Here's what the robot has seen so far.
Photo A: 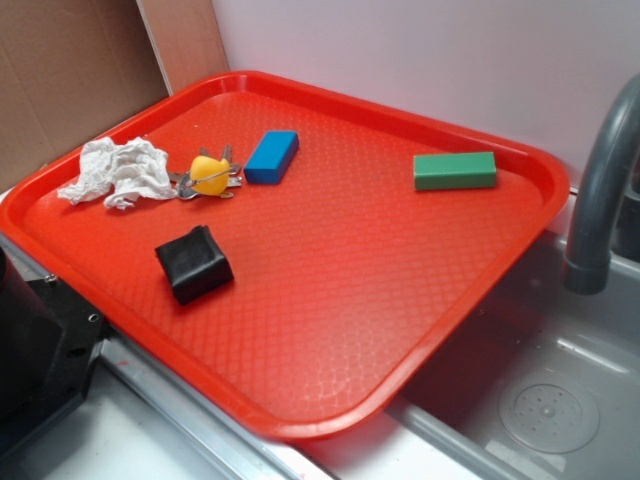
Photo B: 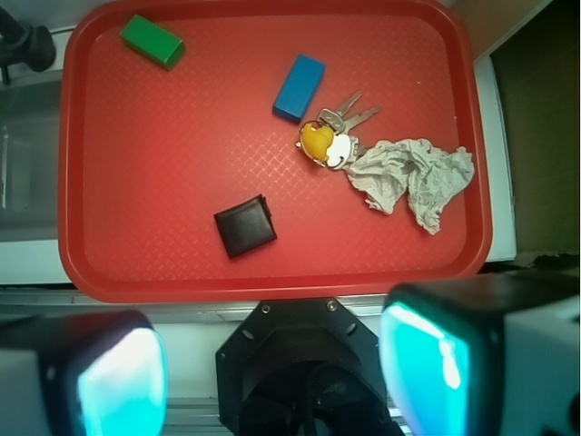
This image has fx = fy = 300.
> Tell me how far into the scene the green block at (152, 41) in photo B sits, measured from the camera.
Seen from the camera, the green block at (152, 41) in photo B lies at a depth of 283 millimetres.
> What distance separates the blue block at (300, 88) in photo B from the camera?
The camera's distance to the blue block at (300, 88) in photo B comes out to 282 millimetres.
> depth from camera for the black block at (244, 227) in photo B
The z-distance from the camera to the black block at (244, 227) in photo B is 266 millimetres.
